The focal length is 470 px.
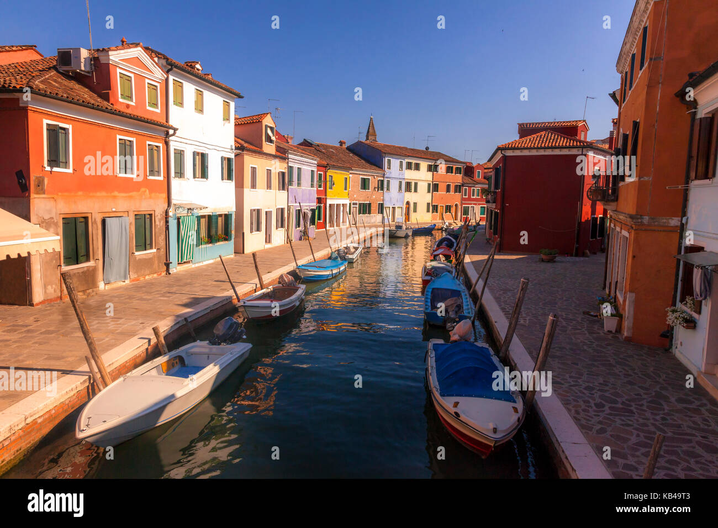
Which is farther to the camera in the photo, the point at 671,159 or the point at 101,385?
the point at 671,159

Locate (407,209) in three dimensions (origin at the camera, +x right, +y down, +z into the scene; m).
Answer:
(6.34, -7.06, 60.50)

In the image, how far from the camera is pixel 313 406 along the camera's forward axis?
1034 centimetres

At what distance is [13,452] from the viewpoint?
24.2ft

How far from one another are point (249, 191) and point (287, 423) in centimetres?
2069

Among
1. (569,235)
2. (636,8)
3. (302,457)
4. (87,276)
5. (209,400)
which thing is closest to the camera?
(302,457)

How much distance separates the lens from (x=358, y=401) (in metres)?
10.6

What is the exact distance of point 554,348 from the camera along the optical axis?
38.5 ft

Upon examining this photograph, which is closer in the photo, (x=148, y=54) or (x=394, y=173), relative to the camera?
(x=148, y=54)

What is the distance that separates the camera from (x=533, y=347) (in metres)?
12.0

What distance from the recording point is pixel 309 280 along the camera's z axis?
23422 millimetres

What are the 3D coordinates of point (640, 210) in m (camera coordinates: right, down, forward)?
(6.94, -1.33, 11.51)

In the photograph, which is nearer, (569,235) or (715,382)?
(715,382)

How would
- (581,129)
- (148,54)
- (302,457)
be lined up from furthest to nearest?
(581,129) > (148,54) > (302,457)

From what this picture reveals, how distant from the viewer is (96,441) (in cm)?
783

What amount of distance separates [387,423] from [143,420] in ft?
15.3

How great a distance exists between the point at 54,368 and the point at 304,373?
218 inches

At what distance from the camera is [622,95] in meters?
18.9

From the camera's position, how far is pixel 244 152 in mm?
27297

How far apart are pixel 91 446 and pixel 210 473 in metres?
2.36

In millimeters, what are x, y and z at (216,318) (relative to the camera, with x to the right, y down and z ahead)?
(-4822, 1863, 15812)

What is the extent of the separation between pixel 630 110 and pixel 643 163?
4.28m

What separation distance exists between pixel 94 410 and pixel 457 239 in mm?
32967
